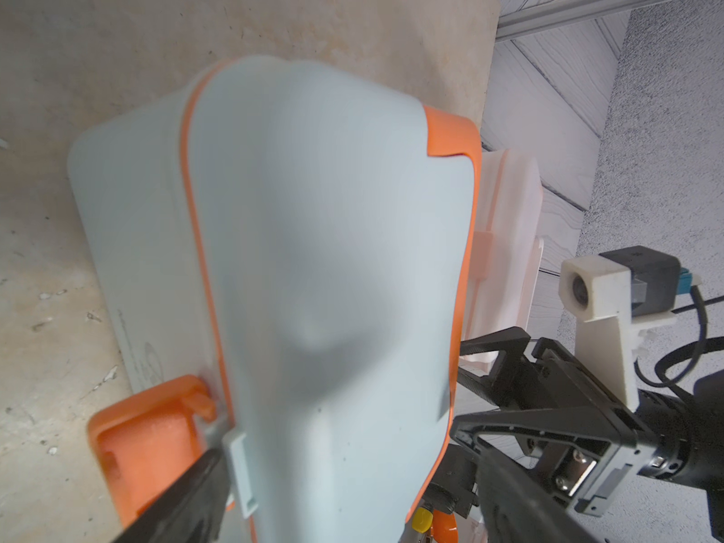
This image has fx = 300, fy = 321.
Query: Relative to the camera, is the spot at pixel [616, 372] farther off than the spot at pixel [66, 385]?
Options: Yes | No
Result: Yes
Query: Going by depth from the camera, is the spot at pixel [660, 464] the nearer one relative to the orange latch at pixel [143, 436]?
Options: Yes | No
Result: No
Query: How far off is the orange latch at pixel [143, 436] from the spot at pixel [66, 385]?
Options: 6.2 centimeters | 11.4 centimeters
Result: 11.4 centimeters
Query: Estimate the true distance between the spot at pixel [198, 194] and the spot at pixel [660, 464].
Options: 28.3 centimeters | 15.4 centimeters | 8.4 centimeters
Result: 28.3 centimeters
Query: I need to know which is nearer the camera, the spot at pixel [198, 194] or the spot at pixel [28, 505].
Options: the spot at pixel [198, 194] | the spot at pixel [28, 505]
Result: the spot at pixel [198, 194]
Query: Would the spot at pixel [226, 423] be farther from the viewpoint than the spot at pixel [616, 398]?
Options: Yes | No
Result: No
